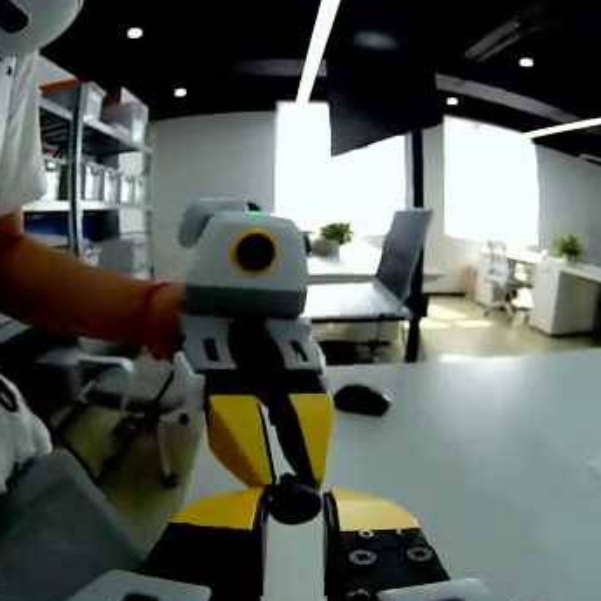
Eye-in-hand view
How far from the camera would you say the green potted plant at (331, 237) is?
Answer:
It's roughly 3357 mm from the lens.
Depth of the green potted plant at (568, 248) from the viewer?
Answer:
3370 mm or so.
